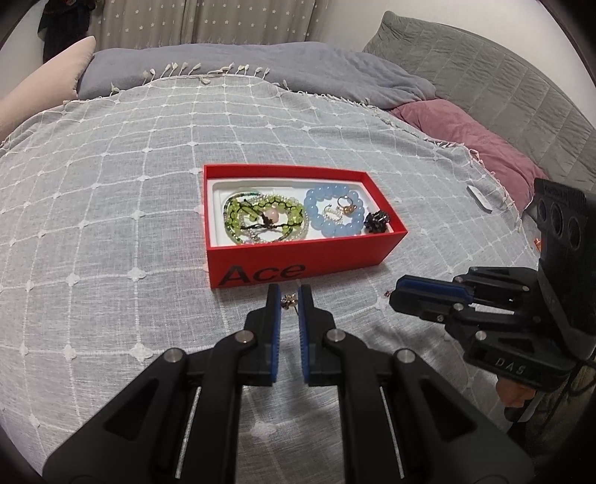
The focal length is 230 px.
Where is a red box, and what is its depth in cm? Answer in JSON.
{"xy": [278, 261], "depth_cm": 17.0}
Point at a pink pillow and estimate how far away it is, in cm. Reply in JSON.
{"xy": [437, 118], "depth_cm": 65.7}
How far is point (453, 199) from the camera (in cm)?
40.8
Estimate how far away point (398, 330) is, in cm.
18.9
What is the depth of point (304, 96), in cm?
51.2
